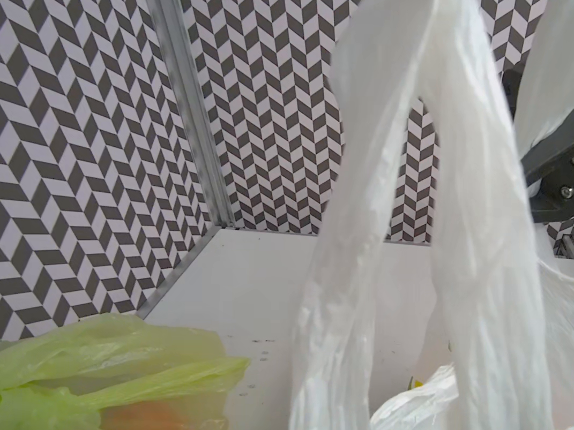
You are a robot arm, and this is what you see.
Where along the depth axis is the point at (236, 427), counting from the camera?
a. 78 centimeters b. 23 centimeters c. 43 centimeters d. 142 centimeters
c

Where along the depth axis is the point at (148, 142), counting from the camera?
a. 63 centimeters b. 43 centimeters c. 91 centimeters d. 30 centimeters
a

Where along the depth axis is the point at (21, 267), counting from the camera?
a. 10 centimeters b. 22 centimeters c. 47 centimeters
c

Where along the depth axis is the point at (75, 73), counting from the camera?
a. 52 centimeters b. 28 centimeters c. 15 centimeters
a

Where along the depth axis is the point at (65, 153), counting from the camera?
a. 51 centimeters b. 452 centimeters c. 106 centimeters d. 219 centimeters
a

